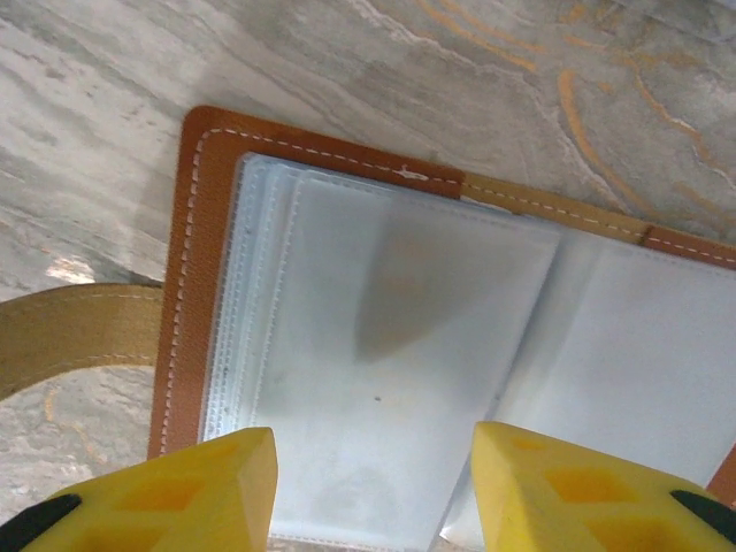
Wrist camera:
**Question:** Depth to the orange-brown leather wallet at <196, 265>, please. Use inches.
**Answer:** 3.8 inches, roughly.

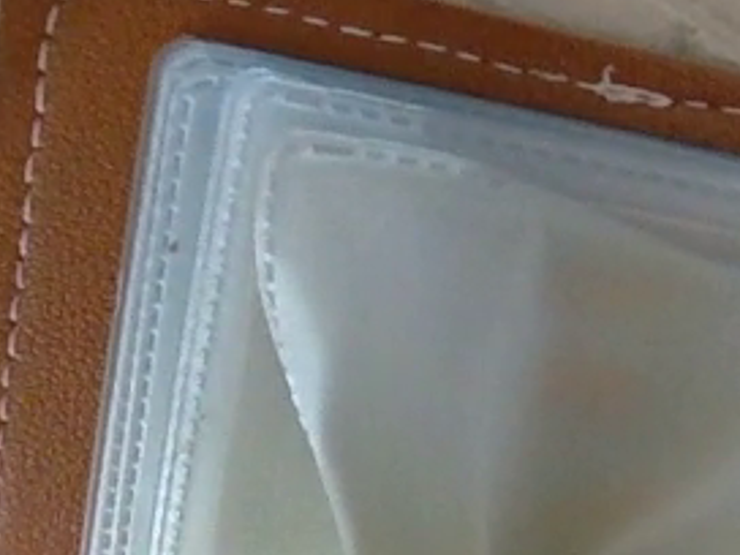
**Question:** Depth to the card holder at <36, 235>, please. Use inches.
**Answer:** 3.3 inches, roughly.

